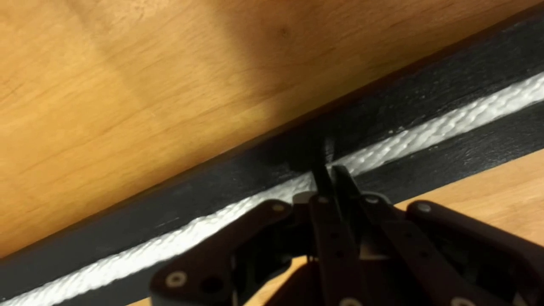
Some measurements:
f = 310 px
The depth offset of point x=232, y=127 relative to the black bar seen at x=212, y=187 is 4.1 cm.
The distance between the lens and point x=55, y=145 is 23.0 cm.
Seen from the camera, of point x=247, y=278 and point x=454, y=15 the further one is point x=454, y=15.
Measured from the camera, point x=460, y=233 is 10.6 cm away.
Measured from the camera, point x=20, y=155 is 23.6 cm away.
